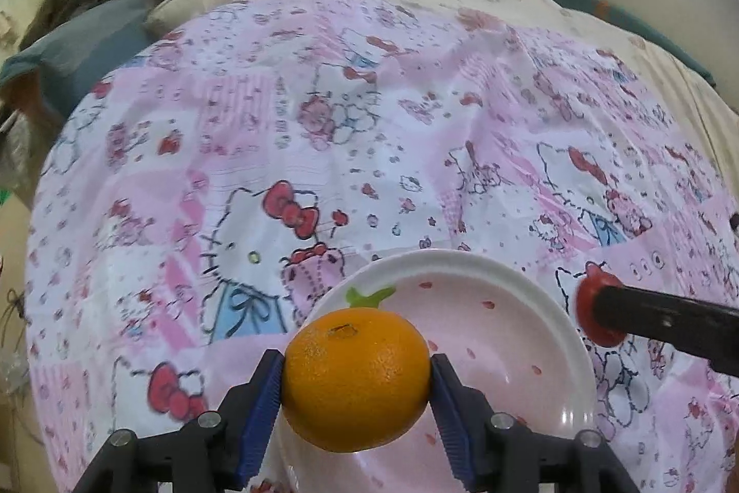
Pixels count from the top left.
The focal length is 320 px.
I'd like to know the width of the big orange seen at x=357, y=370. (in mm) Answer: 51
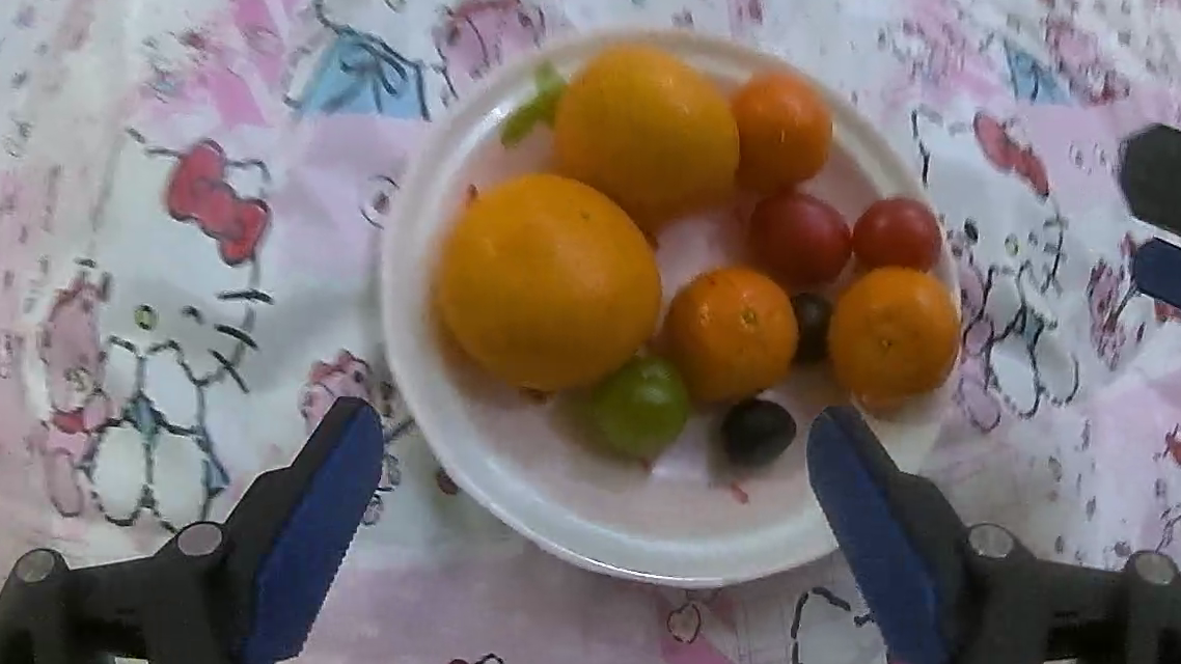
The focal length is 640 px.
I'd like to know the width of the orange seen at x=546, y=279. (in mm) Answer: 62
